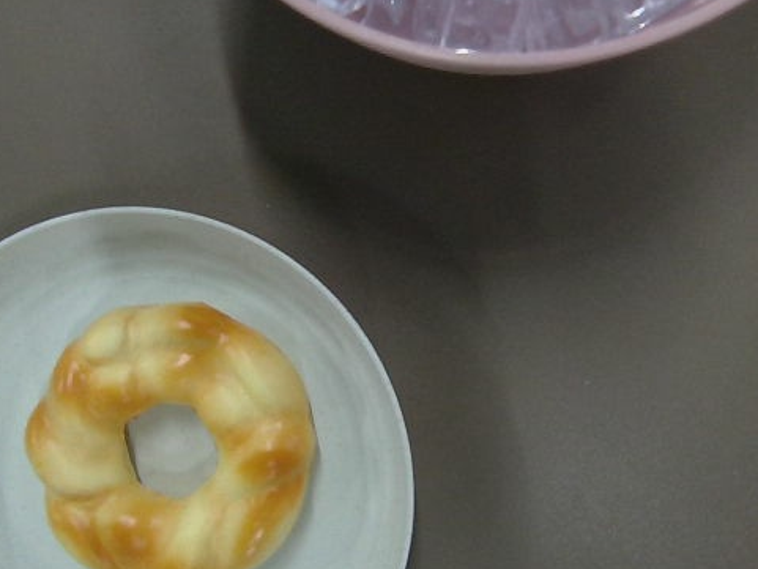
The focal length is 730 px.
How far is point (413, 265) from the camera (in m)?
0.278
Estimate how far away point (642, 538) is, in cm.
27.0
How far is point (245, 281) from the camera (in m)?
0.282
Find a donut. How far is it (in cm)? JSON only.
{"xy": [152, 355], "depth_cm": 26.7}
